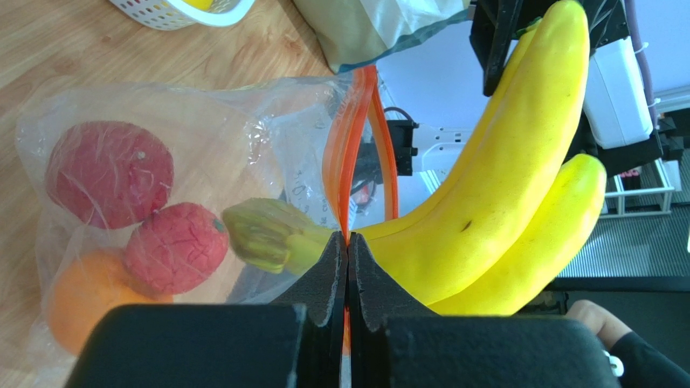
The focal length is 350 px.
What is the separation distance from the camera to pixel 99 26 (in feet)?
1.071

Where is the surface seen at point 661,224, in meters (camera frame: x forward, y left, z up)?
(3.424, -3.080, -0.273)

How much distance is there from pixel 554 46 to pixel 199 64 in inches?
15.35

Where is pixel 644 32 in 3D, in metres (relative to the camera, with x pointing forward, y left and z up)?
(0.622, -0.530, 0.296)

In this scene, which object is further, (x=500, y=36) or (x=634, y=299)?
(x=634, y=299)

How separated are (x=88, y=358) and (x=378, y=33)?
0.611 meters

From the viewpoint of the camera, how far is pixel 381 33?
0.569 metres

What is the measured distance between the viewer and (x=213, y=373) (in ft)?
0.096

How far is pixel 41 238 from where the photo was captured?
271 millimetres

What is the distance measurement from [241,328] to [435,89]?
0.872 m

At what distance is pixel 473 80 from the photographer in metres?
0.789

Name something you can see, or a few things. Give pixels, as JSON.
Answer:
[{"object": "orange", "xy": [77, 295]}, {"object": "bag", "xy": [195, 122]}, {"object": "zipper", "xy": [357, 137]}]

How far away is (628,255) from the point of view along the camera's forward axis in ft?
11.241

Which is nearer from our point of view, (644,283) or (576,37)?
(576,37)

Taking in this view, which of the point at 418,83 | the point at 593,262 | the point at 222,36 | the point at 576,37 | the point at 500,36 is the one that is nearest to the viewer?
the point at 576,37

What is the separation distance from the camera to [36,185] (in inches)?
10.65

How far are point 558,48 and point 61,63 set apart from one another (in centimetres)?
37.1

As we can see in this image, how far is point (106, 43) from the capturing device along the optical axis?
1.079ft
